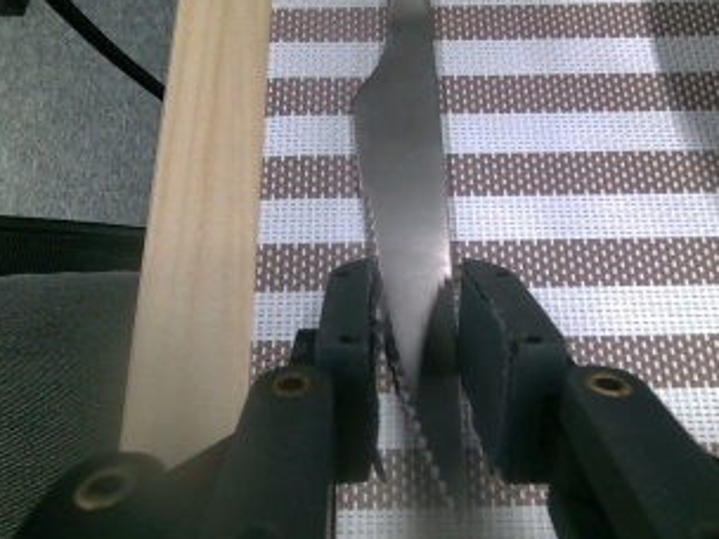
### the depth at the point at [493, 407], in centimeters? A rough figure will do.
about 8 centimeters

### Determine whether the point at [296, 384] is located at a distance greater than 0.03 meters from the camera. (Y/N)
Y

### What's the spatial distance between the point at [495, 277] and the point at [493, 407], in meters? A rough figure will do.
about 0.02 meters

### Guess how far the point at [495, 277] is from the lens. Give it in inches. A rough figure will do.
about 3 inches

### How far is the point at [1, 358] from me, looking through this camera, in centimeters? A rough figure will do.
about 19 centimeters

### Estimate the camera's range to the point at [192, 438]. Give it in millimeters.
about 109 millimeters

